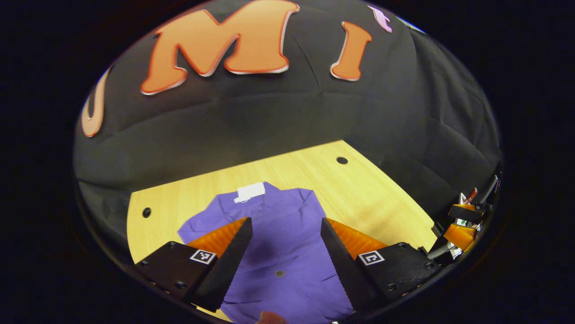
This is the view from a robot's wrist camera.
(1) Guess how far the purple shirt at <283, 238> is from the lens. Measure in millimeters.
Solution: ~341 millimeters.
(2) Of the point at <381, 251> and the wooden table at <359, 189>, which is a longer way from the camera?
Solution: The wooden table at <359, 189>.
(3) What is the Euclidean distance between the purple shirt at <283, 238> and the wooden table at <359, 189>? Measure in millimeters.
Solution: ~342 millimeters.
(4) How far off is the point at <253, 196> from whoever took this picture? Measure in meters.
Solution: ~0.458 meters.
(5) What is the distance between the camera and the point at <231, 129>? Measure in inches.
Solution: ~16.0 inches.
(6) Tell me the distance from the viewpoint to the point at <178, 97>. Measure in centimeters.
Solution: ~24.3 centimeters.
